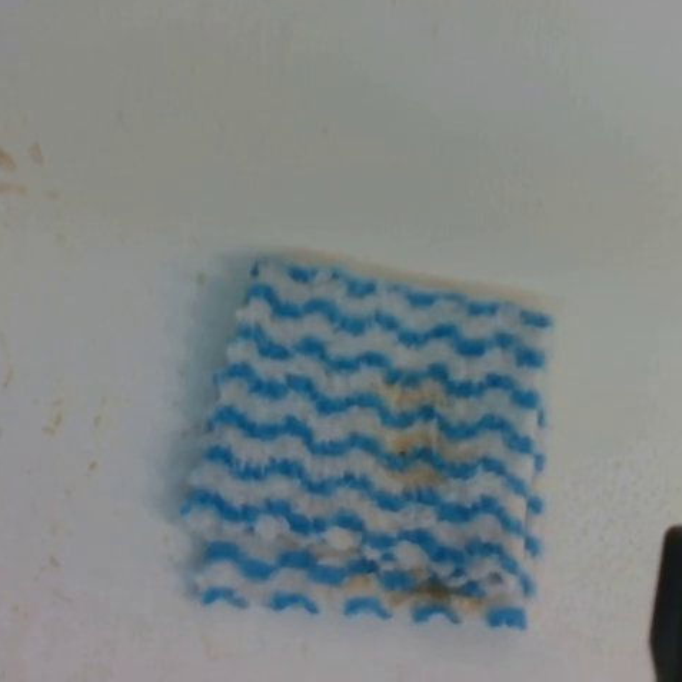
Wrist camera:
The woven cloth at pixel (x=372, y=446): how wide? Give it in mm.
113 millimeters.
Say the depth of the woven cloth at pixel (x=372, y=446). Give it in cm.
28.2 centimeters.
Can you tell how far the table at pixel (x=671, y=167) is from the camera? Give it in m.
0.353 meters.
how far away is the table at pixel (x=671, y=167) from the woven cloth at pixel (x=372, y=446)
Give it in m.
0.176 meters.
